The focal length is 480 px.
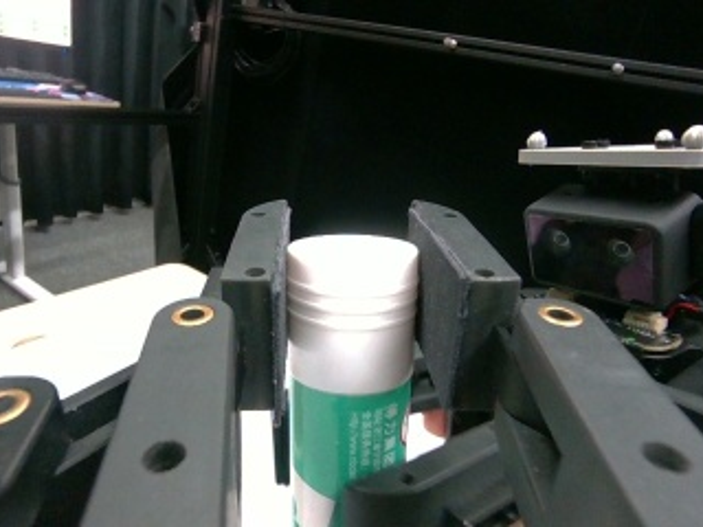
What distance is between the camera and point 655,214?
0.442ft

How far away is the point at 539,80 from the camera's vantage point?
914 mm

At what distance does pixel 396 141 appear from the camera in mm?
1099

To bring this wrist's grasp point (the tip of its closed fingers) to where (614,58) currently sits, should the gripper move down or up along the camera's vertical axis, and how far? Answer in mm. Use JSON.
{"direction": "up", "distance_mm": 339}

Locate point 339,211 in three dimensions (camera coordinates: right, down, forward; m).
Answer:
(-0.033, -0.131, 1.209)

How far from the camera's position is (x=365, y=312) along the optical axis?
9.0cm

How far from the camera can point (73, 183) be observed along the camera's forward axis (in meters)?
2.179

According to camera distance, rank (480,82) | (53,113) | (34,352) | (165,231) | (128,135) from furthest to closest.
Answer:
1. (128,135)
2. (165,231)
3. (53,113)
4. (480,82)
5. (34,352)

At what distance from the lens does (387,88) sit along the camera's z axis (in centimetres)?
109.2

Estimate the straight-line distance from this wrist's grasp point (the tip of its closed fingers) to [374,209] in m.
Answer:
1.048

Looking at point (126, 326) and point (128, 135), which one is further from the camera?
point (128, 135)

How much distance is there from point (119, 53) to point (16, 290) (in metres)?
1.220

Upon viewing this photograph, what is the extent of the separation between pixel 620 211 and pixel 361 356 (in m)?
0.094

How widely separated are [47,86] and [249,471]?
4.593 ft

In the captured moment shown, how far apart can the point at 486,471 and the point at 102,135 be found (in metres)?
2.561

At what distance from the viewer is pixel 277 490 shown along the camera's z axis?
331 mm

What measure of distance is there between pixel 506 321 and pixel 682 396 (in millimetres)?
71

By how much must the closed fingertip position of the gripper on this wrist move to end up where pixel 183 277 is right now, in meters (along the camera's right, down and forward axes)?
(-0.228, 0.017, 0.515)

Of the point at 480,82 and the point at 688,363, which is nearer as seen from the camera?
the point at 688,363

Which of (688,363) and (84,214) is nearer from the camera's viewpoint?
(688,363)

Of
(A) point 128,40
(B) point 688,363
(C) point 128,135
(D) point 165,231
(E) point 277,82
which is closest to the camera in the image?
(B) point 688,363

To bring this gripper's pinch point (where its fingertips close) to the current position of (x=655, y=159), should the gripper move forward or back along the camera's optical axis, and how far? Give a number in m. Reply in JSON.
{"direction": "forward", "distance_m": 0.024}

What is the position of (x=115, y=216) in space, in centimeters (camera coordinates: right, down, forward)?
(-125.0, -25.1, 243.2)

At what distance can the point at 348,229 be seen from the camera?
3.933ft

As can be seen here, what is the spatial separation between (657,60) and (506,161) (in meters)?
0.282

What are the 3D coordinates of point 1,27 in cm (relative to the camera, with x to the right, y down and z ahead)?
(-106.4, -71.9, 136.3)

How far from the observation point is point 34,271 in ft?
5.739
